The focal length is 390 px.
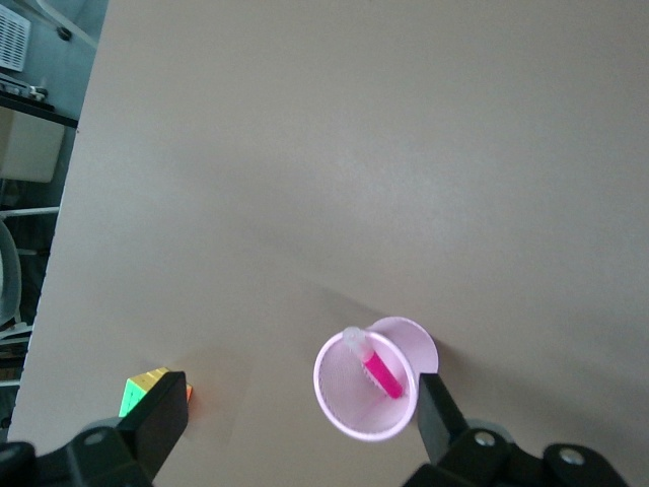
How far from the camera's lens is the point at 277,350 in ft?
1.563

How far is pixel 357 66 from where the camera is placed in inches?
16.94

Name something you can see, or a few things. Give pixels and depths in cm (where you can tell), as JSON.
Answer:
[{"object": "cup", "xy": [350, 407], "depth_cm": 35.8}, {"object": "marker", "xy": [382, 372], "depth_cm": 36.1}, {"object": "multicoloured cube", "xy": [134, 394]}]

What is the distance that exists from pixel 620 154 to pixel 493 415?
0.826ft

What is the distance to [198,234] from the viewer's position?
1.766 feet

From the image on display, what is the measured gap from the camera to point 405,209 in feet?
1.327

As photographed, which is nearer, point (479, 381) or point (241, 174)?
point (479, 381)

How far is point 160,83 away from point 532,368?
0.600m

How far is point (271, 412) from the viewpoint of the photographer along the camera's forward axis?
1.574ft

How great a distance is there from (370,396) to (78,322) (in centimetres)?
54.8

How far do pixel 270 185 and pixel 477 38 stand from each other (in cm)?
27.0

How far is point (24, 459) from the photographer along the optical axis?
0.097 meters

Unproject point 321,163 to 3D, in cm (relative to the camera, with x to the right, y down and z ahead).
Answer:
(-0.6, -9.6, 45.0)

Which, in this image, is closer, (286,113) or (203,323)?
(286,113)

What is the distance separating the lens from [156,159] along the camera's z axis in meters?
0.579

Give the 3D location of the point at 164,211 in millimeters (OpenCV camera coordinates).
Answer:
(-237, -53, 570)

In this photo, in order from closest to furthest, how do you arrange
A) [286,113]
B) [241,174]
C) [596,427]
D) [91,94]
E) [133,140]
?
[596,427] < [286,113] < [241,174] < [133,140] < [91,94]

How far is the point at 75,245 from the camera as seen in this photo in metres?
0.675
